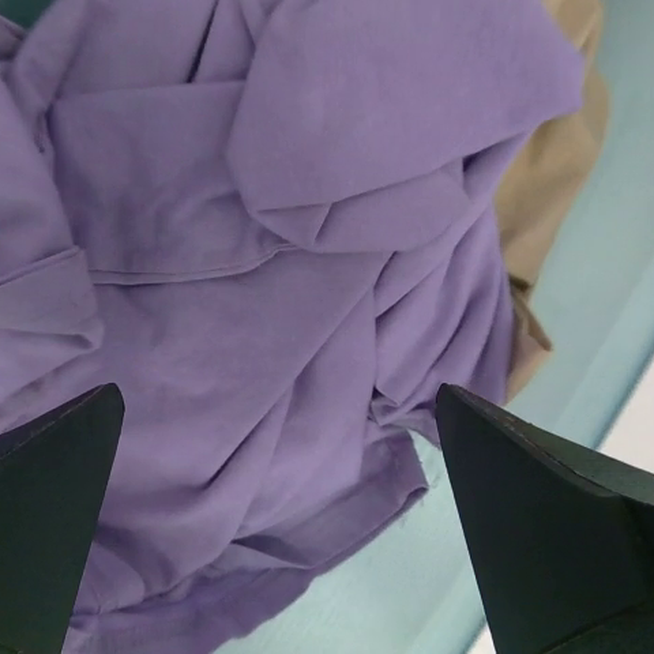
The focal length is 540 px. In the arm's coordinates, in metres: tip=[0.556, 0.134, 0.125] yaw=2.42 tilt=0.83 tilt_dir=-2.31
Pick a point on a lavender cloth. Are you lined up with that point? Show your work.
Lavender cloth: pixel (214, 207)
Where the gripper would land if it went straight down: (274, 375)
Error right in the picture ≈ -0.020 m
Error up in the picture ≈ 0.059 m
Picture right, in the arm's axes = (cos(yaw), sin(yaw)) = (cos(2.42), sin(2.42)) = (-0.751, 0.661)
Picture up, in the arm's axes = (-sin(yaw), cos(yaw)) = (-0.661, -0.751)
Move = error right * picture right + error up * picture up = -0.020 * (-0.751, 0.661) + 0.059 * (-0.661, -0.751) = (-0.024, -0.058) m
Target = tip + move = (0.556, 0.134) + (-0.024, -0.058) = (0.532, 0.076) m
Distance to move = sqrt((-0.024)^2 + (-0.058)^2) = 0.063 m
Lined up (within 0.02 m)? 0.063 >= 0.02, so no
